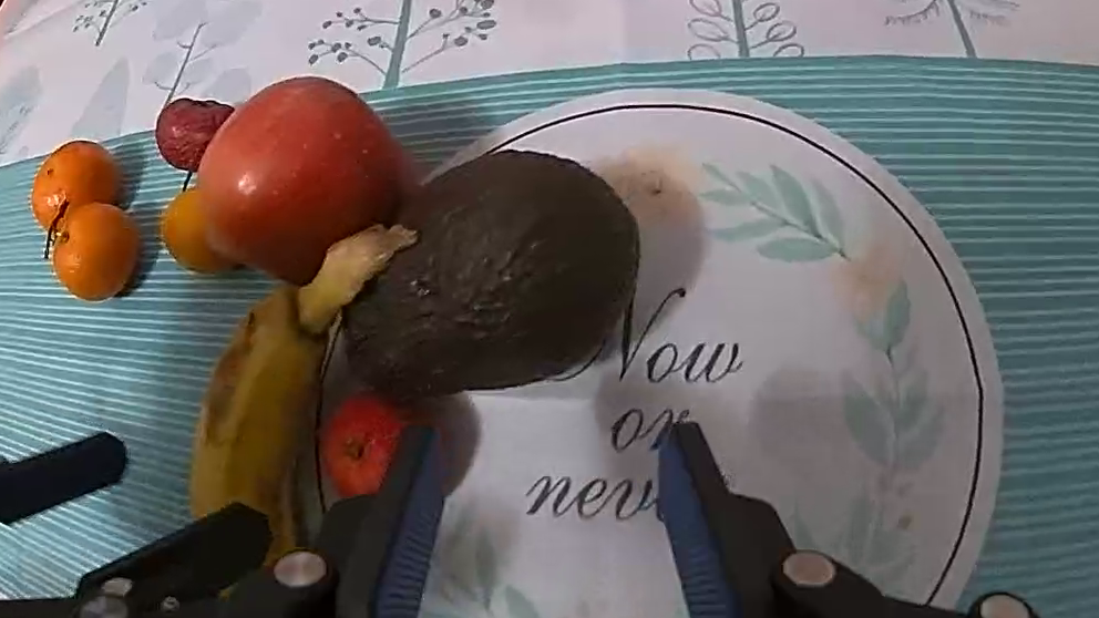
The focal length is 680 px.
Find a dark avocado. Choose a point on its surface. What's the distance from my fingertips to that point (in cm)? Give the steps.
Where the fingertips would meet: pixel (556, 450), depth ~ 12.9 cm
Dark avocado: pixel (514, 284), depth ~ 14.5 cm
Forward = object depth - fingertip depth = 14.5 - 12.9 = 1.6 cm
Right of the fingertips ~ -0.9 cm
Down from the fingertips ~ -3.2 cm
Distance = sqrt(forward**2 + right**2 + down**2) = sqrt(1.6**2 + (-0.9)**2 + (-3.2)**2) = 3.7 cm
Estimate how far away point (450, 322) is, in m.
0.149
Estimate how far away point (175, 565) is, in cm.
12.5
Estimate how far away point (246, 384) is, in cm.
16.7
